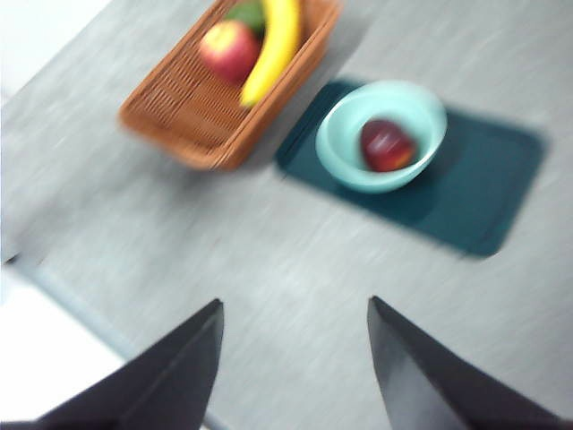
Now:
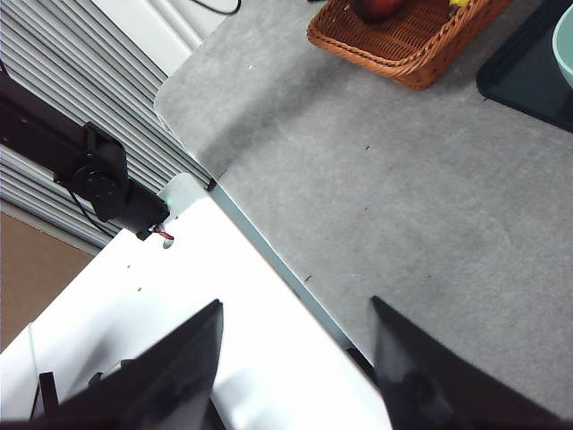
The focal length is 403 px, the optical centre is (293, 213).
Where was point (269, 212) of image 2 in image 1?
[100, 299]
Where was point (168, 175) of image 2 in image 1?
out of view
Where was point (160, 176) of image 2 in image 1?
out of view
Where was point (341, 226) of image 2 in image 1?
[177, 303]
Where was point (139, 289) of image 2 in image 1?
out of view
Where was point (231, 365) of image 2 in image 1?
out of view
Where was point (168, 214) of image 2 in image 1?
out of view
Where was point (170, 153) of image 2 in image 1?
out of view
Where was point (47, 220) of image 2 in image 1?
out of view
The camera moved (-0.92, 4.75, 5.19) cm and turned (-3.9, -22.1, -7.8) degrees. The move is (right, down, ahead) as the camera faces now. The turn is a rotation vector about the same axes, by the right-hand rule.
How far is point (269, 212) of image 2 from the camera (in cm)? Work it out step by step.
Same point in image 1: (100, 299)
Lens distortion: small
Corrected for the turn = (100, 299) rotated by (3.9, 22.1, 7.8) degrees = (262, 249)
Shift in y = 249 - 212 = 37 px
Pixels from centre = 249 - 213 = 36 px
Depth = (focal length * move down - pixels from centre * move ahead) / shift = (403 * 4.75 - 36 * 5.19) / 37 = (1914.25 - 186.84) / 37 = 1727.41 / 37 = 46.7 cm
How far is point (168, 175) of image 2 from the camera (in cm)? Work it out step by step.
Same point in image 1: out of view, so can't triangulate
Depth by eye: about 164.4 cm
